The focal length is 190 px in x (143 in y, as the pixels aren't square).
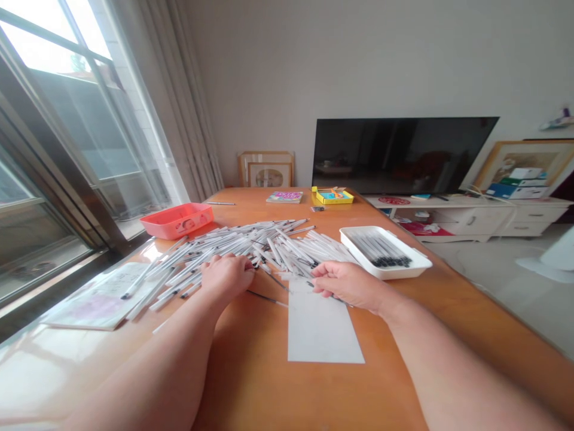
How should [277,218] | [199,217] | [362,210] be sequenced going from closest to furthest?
[199,217] → [277,218] → [362,210]

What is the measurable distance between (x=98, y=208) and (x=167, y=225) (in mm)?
553

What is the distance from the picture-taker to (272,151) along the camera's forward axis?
5.682 feet

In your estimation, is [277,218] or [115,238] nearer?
[277,218]

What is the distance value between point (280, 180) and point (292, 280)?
145.6 cm

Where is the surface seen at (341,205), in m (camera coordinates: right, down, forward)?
(0.246, -0.060, 0.878)

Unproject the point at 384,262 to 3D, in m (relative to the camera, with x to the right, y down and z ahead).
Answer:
(0.224, 0.144, 0.437)

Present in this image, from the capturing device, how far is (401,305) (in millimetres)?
233

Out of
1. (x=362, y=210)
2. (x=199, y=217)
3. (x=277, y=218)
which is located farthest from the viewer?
(x=362, y=210)

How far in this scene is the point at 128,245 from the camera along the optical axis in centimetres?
95.3

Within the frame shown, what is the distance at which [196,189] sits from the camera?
4.048 feet

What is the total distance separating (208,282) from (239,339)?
0.397 ft

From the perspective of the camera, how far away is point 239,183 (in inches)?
70.02

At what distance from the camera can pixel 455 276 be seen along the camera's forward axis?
0.413m

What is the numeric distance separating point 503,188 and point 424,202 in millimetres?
863

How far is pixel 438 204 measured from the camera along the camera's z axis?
169.7 cm

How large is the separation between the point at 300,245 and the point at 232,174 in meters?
1.522

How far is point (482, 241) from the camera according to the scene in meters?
1.858

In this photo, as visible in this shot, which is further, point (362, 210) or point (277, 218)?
point (362, 210)

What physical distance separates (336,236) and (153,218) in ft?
1.998

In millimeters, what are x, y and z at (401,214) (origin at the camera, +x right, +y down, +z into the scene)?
(1145, -7, 1933)

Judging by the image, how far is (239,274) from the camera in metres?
0.334
